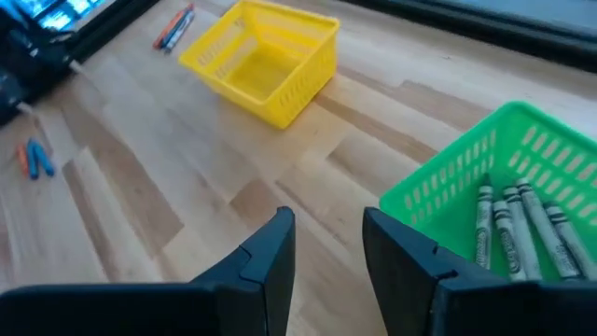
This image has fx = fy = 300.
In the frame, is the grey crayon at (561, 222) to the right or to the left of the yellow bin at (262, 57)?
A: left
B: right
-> B
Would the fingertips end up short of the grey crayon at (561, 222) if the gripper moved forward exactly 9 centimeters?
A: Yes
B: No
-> B
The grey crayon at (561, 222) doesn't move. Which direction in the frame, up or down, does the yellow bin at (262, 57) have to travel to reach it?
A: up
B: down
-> B
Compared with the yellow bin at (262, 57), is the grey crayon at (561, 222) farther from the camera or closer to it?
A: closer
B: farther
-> A
